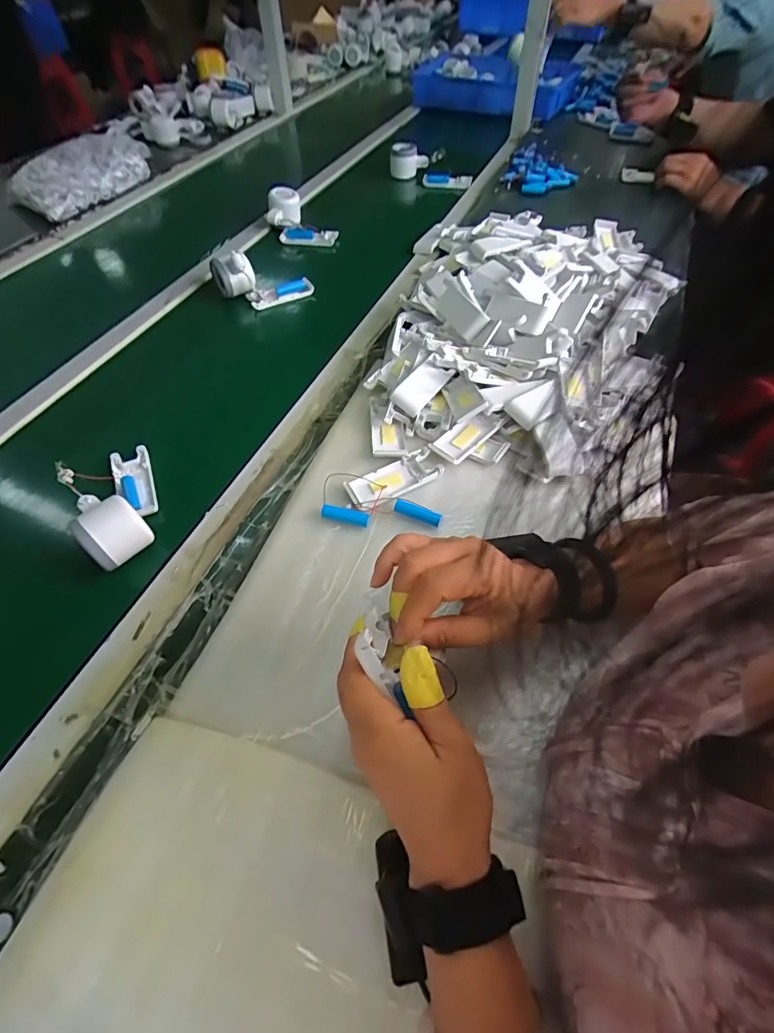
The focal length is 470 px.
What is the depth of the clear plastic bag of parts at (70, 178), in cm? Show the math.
Edge pixels: (16, 204), (146, 144)
True size ≈ 30.6 cm
Size in the image = √((146 − 16)² + (204 − 144)²) = 143 px
Distance from the camera = focal length × true size / size in the image = 470 × 30.6 / 143 = 100.6 cm
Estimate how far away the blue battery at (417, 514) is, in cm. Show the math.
Edge pixels: (394, 504), (440, 522)
True size ≈ 5.2 cm
Size in the image = √((440 − 394)² + (522 − 504)²) = 49 px
Distance from the camera = focal length × true size / size in the image = 470 × 5.2 / 49 = 49.9 cm
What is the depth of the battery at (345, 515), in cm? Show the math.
Edge pixels: (321, 511), (369, 520)
True size ≈ 5.1 cm
Size in the image = √((369 − 321)² + (520 − 511)²) = 49 px
Distance from the camera = focal length × true size / size in the image = 470 × 5.1 / 49 = 48.9 cm
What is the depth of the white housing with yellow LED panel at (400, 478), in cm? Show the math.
Edge pixels: (352, 503), (439, 464)
True size ≈ 10.5 cm
Size in the image = √((439 − 352)² + (503 − 464)²) = 95 px
Distance from the camera = focal length × true size / size in the image = 470 × 10.5 / 95 = 51.9 cm
